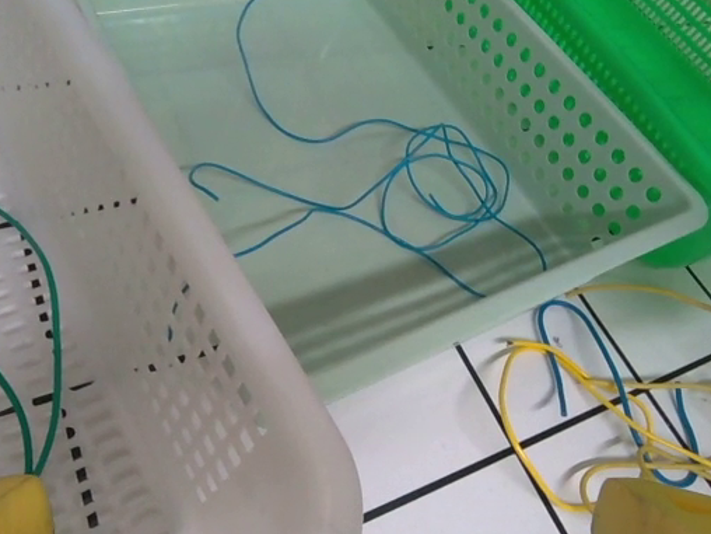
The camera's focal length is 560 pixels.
On the horizontal axis of the image, the gripper is positioned relative to the pale green basket at column 543, row 117 on the left.
Vertical direction in the photo, the white perforated basket at column 289, row 425 to the pale green basket at column 543, row 117: up.
From the camera's view, relative to the pale green basket at column 543, row 117, the white perforated basket at column 289, row 425 is on the left.
toward the white perforated basket at column 289, row 425, the camera-relative depth direction for the pale green basket at column 543, row 117: closer
